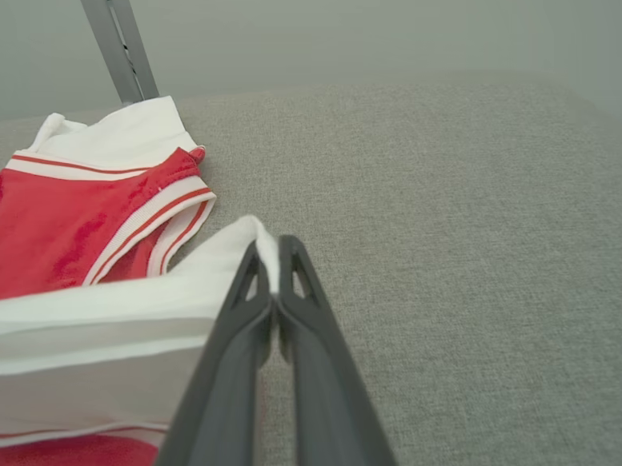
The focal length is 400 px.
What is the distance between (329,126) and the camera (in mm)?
332

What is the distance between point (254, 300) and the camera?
82 mm

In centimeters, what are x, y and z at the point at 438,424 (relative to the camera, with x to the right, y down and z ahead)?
(5.1, 7.8, 16.9)

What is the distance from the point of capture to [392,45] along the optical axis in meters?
0.680

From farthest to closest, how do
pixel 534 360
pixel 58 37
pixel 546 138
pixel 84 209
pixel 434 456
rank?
pixel 58 37 > pixel 546 138 > pixel 84 209 > pixel 534 360 > pixel 434 456

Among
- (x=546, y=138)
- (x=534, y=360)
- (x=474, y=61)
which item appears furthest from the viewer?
(x=474, y=61)

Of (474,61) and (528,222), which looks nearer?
(528,222)

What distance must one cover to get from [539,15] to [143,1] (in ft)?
2.112

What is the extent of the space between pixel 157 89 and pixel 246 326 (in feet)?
2.396

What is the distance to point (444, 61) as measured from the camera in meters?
0.706

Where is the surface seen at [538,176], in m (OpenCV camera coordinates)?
(0.151, -0.038, 0.280)

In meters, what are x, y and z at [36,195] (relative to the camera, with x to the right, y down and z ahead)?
(-0.188, -0.025, 0.248)

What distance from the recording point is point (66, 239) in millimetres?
219

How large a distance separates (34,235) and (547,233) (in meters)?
0.303

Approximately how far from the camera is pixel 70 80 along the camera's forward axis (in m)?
0.650

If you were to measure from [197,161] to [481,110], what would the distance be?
0.792ft

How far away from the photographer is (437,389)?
17.9cm

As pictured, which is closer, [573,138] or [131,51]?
[573,138]

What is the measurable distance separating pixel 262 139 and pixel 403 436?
23.4 cm

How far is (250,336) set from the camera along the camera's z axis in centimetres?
7.5

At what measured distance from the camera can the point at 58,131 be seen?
29.9cm

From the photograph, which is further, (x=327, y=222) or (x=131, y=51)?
(x=131, y=51)

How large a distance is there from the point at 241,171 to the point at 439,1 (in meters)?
0.545
